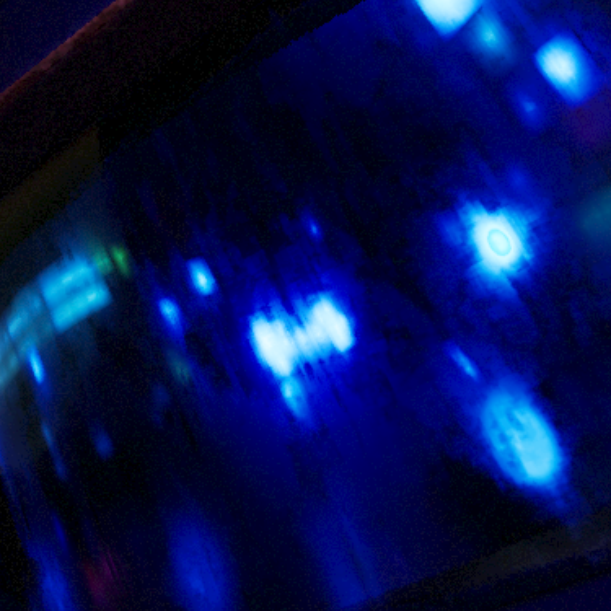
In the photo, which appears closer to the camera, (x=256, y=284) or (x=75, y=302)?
(x=256, y=284)

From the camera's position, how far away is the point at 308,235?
86 centimetres

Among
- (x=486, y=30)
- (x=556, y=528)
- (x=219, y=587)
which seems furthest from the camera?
(x=219, y=587)

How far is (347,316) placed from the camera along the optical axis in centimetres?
85

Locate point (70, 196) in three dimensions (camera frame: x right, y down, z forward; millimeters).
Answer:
(-476, -222, 999)

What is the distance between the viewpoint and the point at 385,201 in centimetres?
83

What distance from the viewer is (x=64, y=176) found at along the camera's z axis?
1002 mm

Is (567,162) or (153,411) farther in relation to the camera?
(153,411)

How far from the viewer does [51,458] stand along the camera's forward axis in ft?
3.54

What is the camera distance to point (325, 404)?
859 mm

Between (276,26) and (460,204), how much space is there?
1.46 ft

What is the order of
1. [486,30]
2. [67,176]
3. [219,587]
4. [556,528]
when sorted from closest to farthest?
1. [556,528]
2. [486,30]
3. [219,587]
4. [67,176]

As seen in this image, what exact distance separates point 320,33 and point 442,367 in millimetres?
590

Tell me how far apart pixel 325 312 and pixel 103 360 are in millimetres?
451

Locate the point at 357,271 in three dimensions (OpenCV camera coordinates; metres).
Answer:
(0.08, -0.06, 0.84)

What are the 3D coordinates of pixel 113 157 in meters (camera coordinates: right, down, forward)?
(-0.37, -0.29, 0.96)

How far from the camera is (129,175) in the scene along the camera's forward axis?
947mm

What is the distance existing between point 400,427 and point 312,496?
7.1 inches

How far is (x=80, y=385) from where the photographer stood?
1.01 meters

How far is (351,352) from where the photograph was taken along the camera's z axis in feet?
2.78

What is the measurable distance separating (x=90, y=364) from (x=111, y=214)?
30 centimetres

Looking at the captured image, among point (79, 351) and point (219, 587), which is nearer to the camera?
point (219, 587)

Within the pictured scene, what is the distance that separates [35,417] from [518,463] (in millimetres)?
926
